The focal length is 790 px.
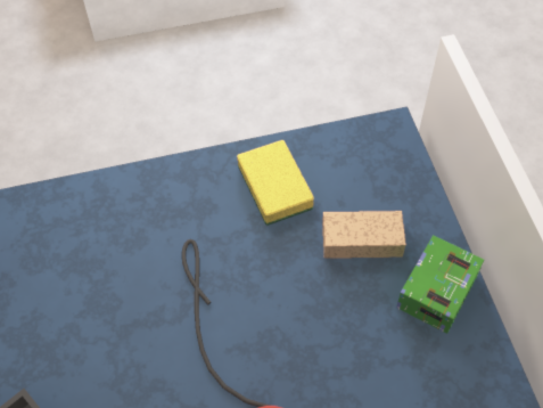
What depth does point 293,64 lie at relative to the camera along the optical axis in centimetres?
226.7

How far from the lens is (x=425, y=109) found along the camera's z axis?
4.089 ft

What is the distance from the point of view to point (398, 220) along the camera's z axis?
41.82 inches

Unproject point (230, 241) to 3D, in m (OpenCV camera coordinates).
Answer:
(-0.057, 0.051, 1.087)

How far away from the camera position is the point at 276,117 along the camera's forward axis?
2.16 meters

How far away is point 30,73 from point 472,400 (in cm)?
171.7

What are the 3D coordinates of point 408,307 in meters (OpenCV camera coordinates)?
(0.176, 0.133, 1.009)

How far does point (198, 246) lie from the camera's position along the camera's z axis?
3.551ft

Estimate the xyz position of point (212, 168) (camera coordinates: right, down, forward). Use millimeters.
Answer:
(-87, -53, 1155)

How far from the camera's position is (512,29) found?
2.33m

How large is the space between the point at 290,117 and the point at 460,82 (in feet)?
3.60

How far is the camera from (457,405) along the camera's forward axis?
0.96 meters

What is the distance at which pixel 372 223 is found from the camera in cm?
106.0

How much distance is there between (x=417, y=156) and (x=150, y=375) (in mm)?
498

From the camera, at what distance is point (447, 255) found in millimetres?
1017
